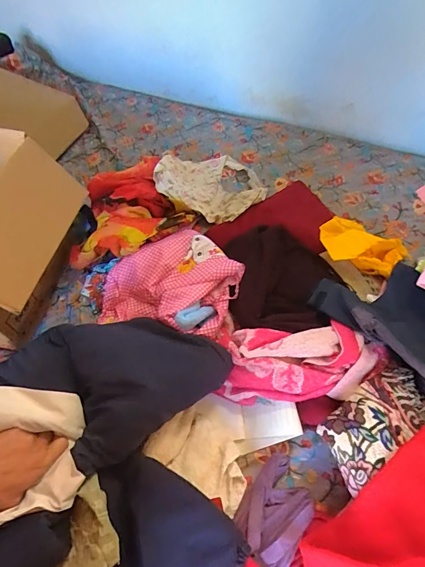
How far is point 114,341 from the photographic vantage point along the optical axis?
55.4 cm

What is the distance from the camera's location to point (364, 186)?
867 mm

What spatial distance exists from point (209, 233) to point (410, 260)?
0.45 metres

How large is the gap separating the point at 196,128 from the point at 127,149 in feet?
0.72

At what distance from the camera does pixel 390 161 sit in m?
0.93

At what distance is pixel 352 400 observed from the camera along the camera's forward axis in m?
0.53

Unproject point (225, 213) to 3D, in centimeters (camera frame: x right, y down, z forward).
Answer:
(3.1, -16.4, 81.5)

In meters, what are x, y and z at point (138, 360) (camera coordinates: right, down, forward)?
(-0.111, 0.115, 0.519)

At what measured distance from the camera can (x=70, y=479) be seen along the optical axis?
18.10 inches

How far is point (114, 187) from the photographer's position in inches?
31.01

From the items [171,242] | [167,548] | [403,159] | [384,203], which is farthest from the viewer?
[403,159]

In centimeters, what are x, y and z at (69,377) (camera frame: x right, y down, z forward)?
(-21.0, 13.8, 51.1)

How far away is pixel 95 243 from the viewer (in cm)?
71.0

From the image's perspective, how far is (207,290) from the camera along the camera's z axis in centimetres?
64.2

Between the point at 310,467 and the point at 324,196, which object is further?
the point at 324,196

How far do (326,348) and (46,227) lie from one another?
58.9cm

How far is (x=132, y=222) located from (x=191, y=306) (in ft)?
0.77

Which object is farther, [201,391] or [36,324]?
[36,324]

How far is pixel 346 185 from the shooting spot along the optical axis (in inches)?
34.45

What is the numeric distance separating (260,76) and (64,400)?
127.1cm

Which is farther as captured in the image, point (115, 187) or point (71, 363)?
point (115, 187)

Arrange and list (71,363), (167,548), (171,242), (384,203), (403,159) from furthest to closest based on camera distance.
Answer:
(403,159) > (384,203) > (171,242) > (71,363) > (167,548)

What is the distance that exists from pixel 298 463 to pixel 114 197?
613 millimetres
